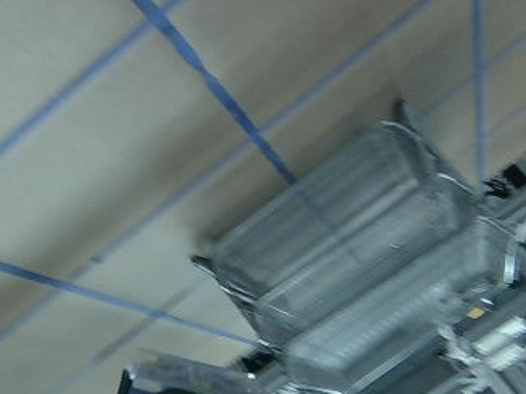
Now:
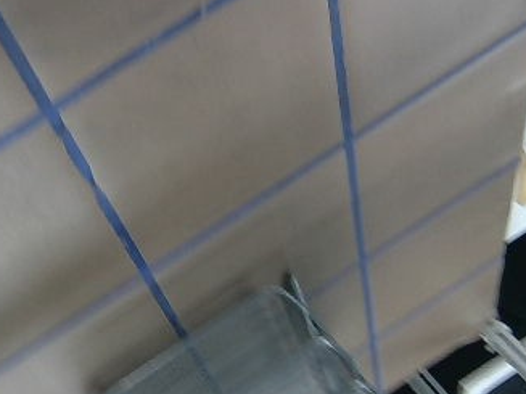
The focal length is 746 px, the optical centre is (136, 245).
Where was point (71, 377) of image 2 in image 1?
[183, 235]
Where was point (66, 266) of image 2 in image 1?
[177, 148]
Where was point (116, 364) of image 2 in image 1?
[225, 216]
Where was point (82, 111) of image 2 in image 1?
[191, 8]
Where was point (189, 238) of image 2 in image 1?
[298, 95]
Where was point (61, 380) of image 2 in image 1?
[174, 239]
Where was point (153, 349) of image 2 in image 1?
[261, 196]
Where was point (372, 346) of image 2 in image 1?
[478, 143]
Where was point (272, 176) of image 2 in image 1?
[389, 16]
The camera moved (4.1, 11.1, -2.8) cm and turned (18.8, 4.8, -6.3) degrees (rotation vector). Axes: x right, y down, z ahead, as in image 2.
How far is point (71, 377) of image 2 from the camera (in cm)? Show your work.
Same point in image 1: (183, 235)
Lens distortion: small
Without the rotation = (183, 235) rotated by (-18.8, -4.8, 6.3) degrees = (108, 489)
Parallax in y = 489 − 377 = 112 px
Pixels from centre = 489 − 245 = 244 px
Depth = (focal length × move down − pixels from centre × move ahead) / parallax = (746 × 11.1 − 244 × (-2.8)) / 112 = (8280.6 − (-683.2)) / 112 = 8963.8 / 112 = 80.0 cm
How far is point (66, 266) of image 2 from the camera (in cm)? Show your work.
Same point in image 1: (177, 148)
Lens distortion: small
Without the rotation = (177, 148) rotated by (-18.8, -4.8, 6.3) degrees = (111, 397)
Parallax in y = 397 − 266 = 131 px
Pixels from centre = 397 − 245 = 152 px
Depth = (focal length × move down − pixels from centre × move ahead) / parallax = (746 × 11.1 − 152 × (-2.8)) / 131 = (8280.6 − (-425.6)) / 131 = 8706.2 / 131 = 66.5 cm
